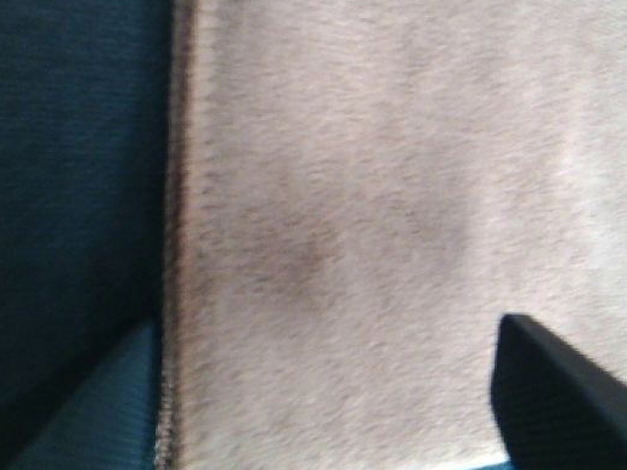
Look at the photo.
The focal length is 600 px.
depth to pixel <429, 137> ... 13 cm.
pixel <328, 383> → the towel at <362, 203> length ... 4 cm.
pixel <328, 383> depth estimate ... 14 cm.
farther object (pixel <523, 34> | pixel <86, 266>) ... Pixel <523, 34>.
pixel <370, 226> observed depth ... 13 cm.
the towel at <362, 203> distance to camera ... 13 cm.
which nearer pixel <22, 69> vs pixel <383, 391> ... Pixel <22, 69>.
